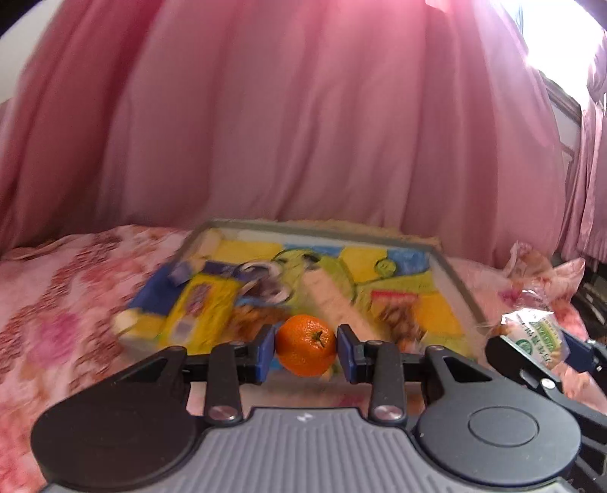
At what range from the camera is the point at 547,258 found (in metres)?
0.377

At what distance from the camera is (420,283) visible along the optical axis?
373 millimetres

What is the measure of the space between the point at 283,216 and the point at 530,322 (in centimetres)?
48.1

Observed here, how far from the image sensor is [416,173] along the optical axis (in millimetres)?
501

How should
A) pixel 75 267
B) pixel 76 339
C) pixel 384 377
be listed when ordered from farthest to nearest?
pixel 75 267
pixel 76 339
pixel 384 377

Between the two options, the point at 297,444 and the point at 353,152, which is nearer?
the point at 297,444

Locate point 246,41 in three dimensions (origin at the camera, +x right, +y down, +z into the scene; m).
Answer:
(-0.107, -0.397, 0.381)

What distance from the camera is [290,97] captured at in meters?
0.437

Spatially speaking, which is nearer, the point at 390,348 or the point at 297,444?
the point at 297,444

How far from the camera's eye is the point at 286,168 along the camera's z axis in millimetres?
500

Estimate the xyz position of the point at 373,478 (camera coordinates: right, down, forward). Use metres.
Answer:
(0.013, 0.041, 0.040)

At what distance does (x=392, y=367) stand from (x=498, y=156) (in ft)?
1.459

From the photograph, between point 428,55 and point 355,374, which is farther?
point 428,55

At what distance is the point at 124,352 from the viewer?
0.204 metres

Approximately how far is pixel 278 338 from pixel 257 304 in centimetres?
14.4

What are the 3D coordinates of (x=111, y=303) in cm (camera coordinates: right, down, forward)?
(-20.2, 4.3, 23.9)

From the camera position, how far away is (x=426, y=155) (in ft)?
1.592

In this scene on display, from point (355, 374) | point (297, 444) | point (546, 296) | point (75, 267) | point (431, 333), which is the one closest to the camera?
point (297, 444)

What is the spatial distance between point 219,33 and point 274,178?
30.0 centimetres

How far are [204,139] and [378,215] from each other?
365 mm

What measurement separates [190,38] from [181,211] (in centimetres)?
32.0

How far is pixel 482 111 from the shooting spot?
36.9 cm

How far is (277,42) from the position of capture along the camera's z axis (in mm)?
391
